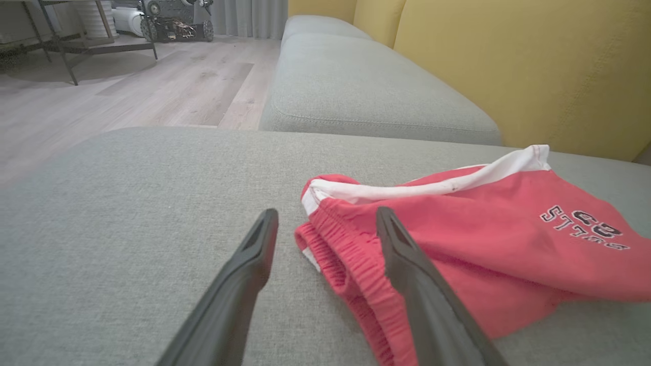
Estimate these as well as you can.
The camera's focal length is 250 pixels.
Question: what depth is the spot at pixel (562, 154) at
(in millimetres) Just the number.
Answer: 390

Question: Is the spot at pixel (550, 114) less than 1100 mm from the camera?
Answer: yes

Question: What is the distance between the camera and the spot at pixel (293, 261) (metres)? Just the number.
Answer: 0.174

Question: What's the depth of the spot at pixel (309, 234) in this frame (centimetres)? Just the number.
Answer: 16.6

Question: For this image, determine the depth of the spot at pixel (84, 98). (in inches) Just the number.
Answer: 48.2

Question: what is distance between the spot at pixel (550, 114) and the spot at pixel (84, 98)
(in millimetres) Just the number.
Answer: 1894

